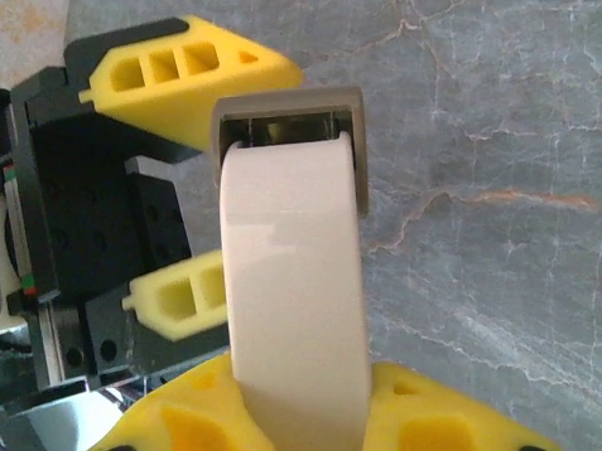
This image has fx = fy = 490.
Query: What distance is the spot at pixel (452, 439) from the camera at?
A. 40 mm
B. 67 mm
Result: B. 67 mm
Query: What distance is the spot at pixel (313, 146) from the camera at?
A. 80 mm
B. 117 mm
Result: A. 80 mm
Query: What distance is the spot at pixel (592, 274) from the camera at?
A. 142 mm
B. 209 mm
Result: B. 209 mm
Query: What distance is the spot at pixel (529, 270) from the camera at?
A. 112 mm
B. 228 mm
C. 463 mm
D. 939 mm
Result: B. 228 mm
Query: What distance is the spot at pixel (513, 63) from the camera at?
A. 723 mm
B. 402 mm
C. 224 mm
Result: C. 224 mm
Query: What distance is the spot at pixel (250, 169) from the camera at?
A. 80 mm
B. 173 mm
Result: A. 80 mm
